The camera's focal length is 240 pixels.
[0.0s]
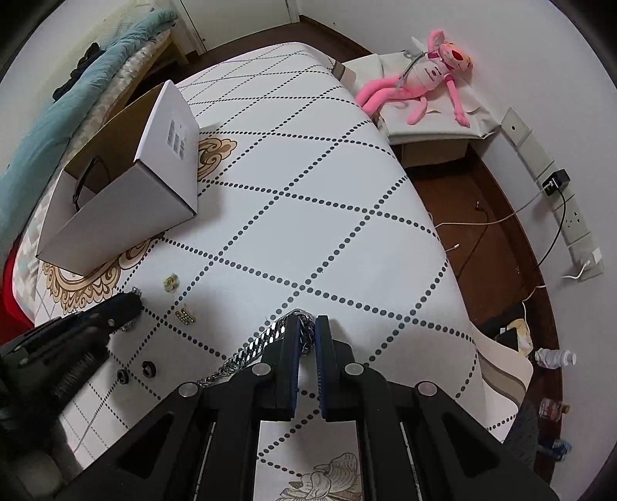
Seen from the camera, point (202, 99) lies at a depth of 22.2 centimeters.
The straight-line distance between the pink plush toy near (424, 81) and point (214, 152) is 60.3 centimeters.
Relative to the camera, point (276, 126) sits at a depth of 17.8 centimeters.
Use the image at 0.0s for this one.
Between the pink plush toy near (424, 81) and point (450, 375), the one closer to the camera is point (450, 375).
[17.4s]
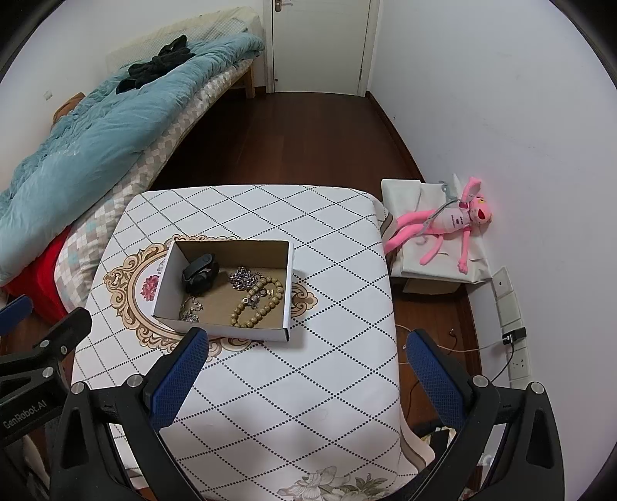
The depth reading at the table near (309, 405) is 26.5 centimeters.
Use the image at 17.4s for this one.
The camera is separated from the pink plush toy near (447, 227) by 68.1 centimeters.
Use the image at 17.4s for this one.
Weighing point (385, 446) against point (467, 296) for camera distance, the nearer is point (385, 446).
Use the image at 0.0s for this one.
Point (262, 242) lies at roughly 14.6 centimeters from the camera.
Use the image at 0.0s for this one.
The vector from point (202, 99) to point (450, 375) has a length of 35.6 centimeters.
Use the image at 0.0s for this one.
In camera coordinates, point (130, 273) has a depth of 15.9 centimeters.
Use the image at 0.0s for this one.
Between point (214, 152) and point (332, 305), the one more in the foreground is point (332, 305).
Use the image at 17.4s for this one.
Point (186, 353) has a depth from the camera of 8.2 centimeters.
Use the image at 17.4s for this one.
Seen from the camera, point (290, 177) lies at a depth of 112.5 centimeters.
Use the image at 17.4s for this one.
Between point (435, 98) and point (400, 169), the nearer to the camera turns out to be point (435, 98).
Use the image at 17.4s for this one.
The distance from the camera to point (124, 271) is 34.8 centimeters.
